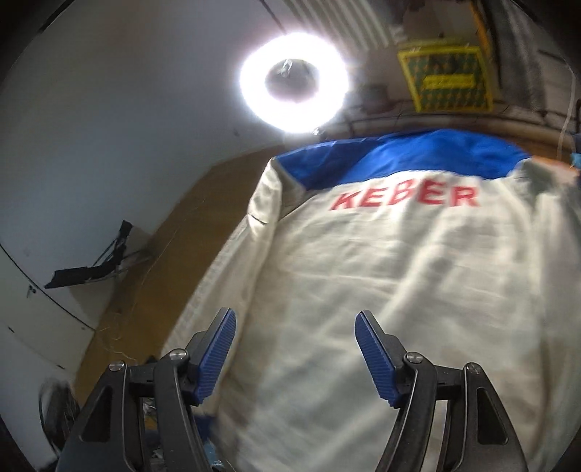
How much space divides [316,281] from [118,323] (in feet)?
6.351

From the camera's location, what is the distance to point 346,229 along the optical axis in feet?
1.053

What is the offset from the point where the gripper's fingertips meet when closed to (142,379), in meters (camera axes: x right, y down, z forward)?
(-0.055, 0.012, -0.070)

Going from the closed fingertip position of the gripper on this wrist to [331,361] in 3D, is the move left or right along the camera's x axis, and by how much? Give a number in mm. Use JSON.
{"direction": "right", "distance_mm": 42}

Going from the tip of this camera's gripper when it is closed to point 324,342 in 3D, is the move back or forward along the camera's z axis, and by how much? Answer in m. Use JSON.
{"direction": "forward", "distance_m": 0.099}

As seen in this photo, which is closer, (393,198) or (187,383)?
(187,383)

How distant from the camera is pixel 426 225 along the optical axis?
25.0cm

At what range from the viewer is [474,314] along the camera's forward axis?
15.9 centimetres

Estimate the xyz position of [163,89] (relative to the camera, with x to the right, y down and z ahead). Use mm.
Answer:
(-1396, -1778, 1728)

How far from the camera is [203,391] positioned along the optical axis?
6.6cm

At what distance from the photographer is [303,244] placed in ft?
1.140

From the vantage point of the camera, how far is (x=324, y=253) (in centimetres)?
31.4

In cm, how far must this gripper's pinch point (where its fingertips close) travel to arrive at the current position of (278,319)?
16.3

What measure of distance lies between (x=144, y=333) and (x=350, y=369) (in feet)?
4.610

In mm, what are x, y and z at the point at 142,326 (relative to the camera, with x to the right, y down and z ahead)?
(-958, 508, 1177)

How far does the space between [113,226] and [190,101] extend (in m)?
1.573

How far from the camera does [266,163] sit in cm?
171.3

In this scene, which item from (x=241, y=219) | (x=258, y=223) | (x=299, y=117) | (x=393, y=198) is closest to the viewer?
(x=393, y=198)

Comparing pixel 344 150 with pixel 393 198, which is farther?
pixel 344 150

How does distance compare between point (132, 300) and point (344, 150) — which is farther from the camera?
point (132, 300)

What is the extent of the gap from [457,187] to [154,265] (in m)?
1.976

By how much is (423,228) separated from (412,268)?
0.062 metres

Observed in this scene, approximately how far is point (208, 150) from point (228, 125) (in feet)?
1.937

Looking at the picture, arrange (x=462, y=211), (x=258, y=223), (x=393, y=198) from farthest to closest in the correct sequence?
(x=258, y=223) > (x=393, y=198) > (x=462, y=211)

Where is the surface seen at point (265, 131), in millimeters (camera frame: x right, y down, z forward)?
(-210, -1063, 1821)

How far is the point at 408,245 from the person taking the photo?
0.816 feet

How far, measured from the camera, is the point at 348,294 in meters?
0.254
